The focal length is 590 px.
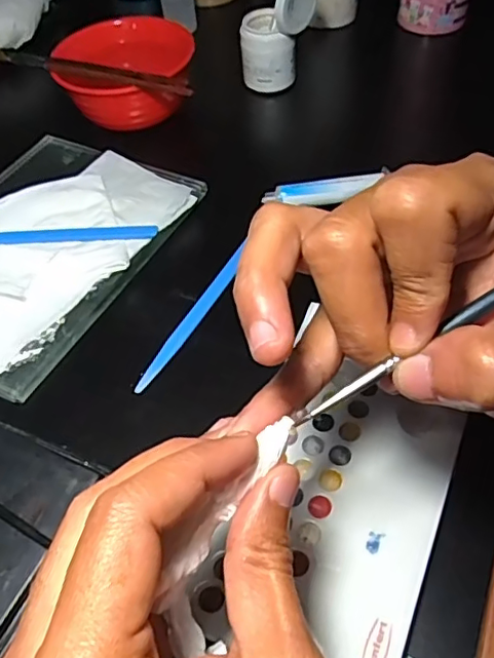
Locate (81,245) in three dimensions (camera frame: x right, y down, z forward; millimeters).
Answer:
(-106, -53, 380)

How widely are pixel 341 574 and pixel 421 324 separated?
0.436 ft

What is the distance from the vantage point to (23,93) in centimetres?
56.7

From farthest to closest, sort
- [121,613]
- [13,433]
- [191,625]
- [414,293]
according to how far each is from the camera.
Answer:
1. [13,433]
2. [191,625]
3. [414,293]
4. [121,613]

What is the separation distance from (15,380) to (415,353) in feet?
0.783

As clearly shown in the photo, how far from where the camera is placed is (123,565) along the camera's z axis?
5.31 inches

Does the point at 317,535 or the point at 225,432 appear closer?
the point at 225,432

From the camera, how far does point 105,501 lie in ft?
0.473

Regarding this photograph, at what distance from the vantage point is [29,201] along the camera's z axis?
0.401 m

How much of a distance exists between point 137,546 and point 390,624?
142 mm

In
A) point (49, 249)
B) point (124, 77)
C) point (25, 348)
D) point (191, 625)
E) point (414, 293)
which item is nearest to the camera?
point (414, 293)

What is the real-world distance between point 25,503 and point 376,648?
0.168 m

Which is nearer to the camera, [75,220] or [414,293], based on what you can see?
[414,293]

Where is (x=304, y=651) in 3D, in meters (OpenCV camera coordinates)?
(0.015, 0.084, 0.150)

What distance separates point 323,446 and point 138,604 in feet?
0.539

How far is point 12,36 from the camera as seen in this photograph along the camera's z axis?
0.539m

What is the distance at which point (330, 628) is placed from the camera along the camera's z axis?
0.235 metres

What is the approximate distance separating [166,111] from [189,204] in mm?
105

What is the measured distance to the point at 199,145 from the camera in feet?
2.079

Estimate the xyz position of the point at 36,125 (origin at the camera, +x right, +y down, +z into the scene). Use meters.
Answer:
(-0.209, -0.200, 0.590)

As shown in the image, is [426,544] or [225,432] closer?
[225,432]

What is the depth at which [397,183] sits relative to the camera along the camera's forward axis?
0.511 ft

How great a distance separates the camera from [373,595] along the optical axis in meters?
0.240
